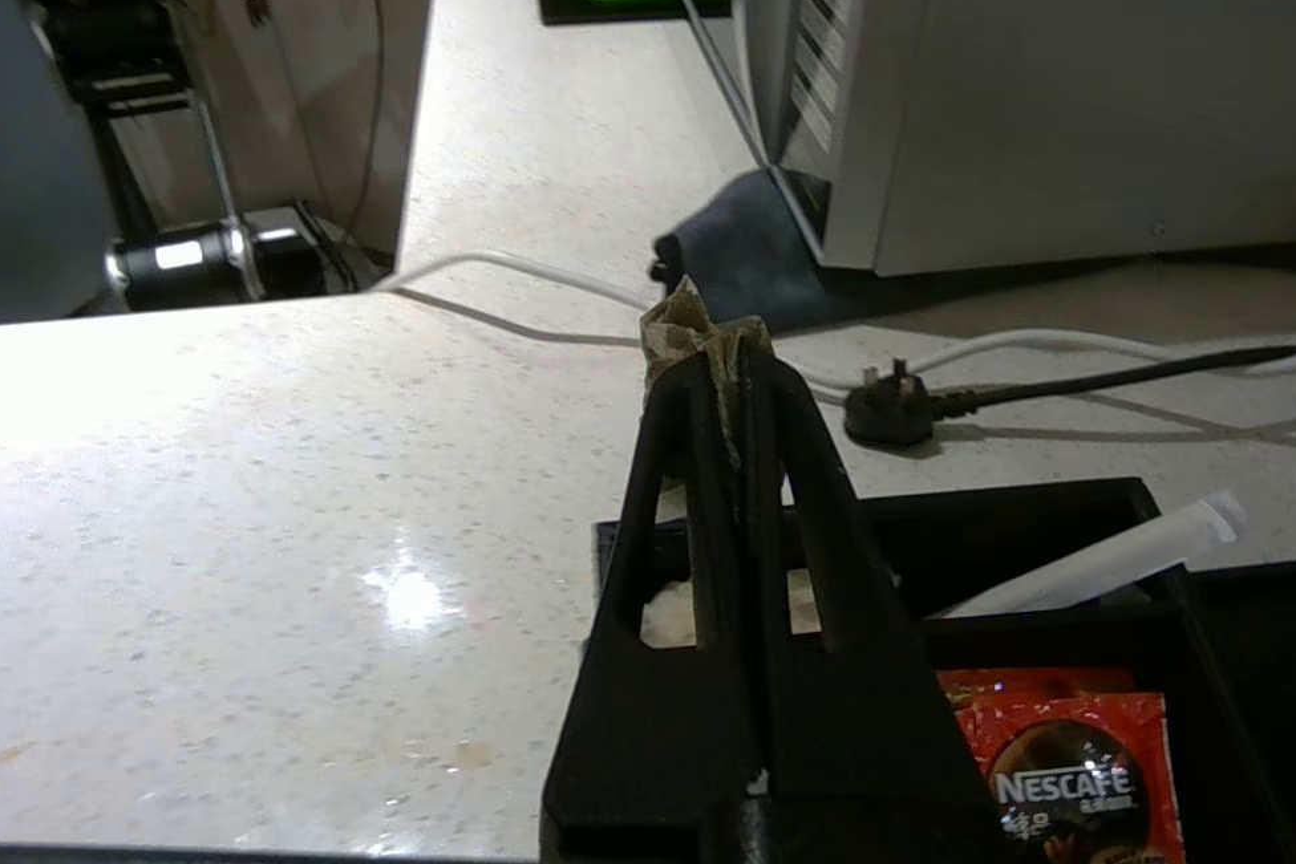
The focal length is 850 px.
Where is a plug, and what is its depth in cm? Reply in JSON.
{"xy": [887, 406], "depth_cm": 37.1}
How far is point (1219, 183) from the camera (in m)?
0.42
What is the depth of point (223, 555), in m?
0.34
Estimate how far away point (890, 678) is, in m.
0.08
